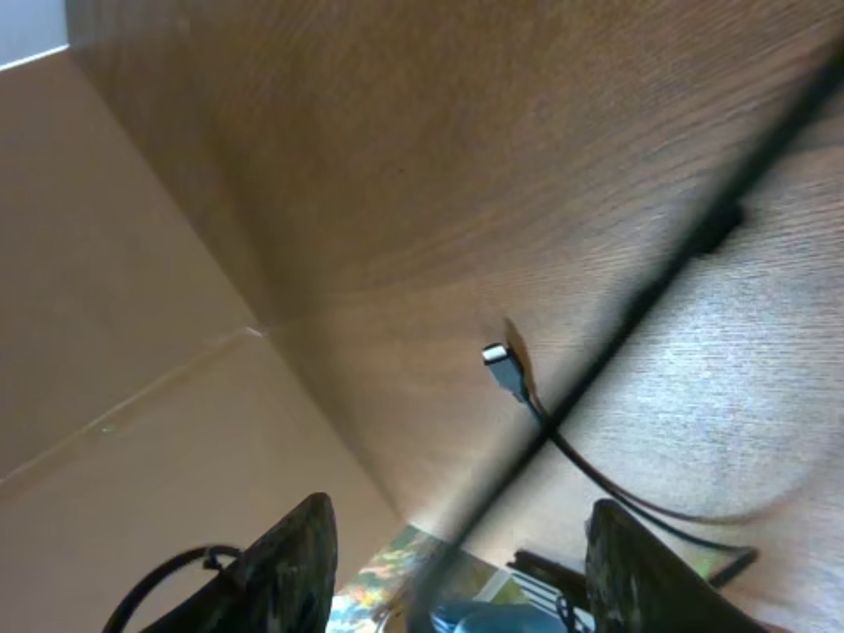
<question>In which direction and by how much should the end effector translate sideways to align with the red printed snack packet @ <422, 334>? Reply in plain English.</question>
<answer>I can't answer that: there isn't a red printed snack packet in the photo.</answer>
